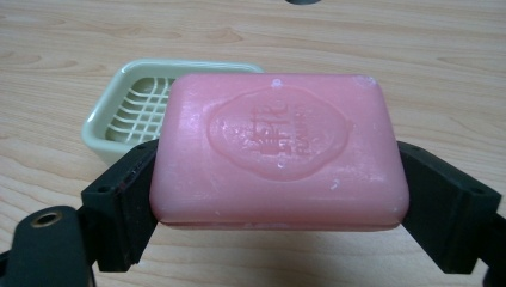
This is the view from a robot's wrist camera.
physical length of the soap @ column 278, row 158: 69 millimeters
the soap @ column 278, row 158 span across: 48 millimeters
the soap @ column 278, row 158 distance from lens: 72 millimeters
